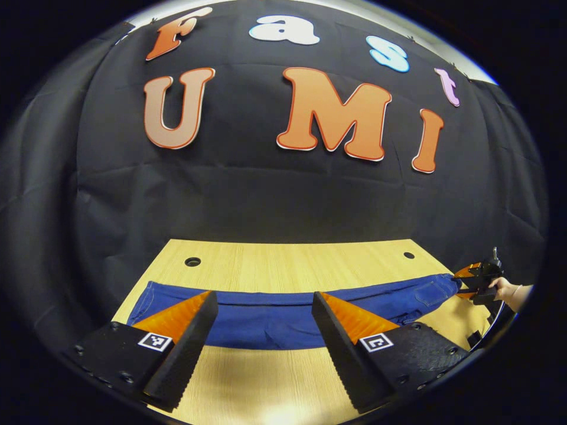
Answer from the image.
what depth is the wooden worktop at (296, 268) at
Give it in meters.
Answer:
Roughly 0.273 meters
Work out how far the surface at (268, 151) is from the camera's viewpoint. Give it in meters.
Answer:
Roughly 0.243 meters
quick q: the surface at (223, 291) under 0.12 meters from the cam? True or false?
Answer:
False
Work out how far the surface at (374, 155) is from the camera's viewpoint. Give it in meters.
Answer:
Roughly 0.258 meters
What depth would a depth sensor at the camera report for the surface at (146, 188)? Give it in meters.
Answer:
Roughly 0.250 meters
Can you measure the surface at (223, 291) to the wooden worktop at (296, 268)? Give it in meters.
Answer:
Roughly 0.116 meters
